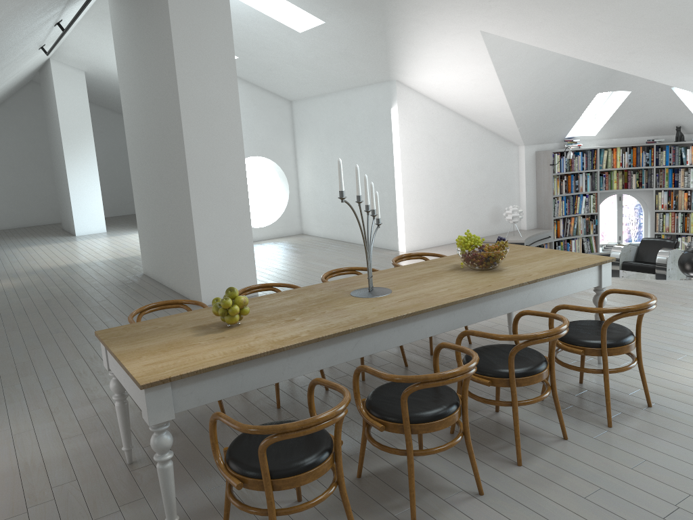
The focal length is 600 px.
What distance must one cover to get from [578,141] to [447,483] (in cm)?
908

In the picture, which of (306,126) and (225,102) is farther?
(306,126)

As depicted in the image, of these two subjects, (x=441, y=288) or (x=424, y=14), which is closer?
(x=441, y=288)

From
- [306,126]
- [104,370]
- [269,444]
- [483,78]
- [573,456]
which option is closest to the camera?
[269,444]

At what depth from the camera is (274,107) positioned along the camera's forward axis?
11.5 meters

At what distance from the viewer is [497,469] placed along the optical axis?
3.15m

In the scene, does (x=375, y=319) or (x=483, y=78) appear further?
(x=483, y=78)

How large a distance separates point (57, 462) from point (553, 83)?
7.72 m

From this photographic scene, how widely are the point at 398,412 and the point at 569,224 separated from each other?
28.7 ft

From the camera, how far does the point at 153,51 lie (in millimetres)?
7094

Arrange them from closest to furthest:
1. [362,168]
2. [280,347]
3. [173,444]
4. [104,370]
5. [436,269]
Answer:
[280,347] → [173,444] → [436,269] → [104,370] → [362,168]

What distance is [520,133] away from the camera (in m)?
9.78

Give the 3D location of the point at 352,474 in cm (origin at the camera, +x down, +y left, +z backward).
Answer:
(124, -3, -320)

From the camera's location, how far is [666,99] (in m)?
9.56

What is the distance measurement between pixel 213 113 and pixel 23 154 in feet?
42.8

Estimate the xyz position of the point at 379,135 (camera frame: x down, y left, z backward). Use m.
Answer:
(-1.68, -0.53, -9.45)

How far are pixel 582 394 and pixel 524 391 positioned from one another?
364mm

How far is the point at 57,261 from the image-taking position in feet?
35.6

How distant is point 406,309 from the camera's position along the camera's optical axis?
338 centimetres

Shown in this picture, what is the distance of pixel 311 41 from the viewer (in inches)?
329

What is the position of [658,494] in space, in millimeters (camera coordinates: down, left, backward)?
(1195, -1479, -2840)

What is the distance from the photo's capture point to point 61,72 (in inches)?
547

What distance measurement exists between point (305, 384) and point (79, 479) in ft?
5.38
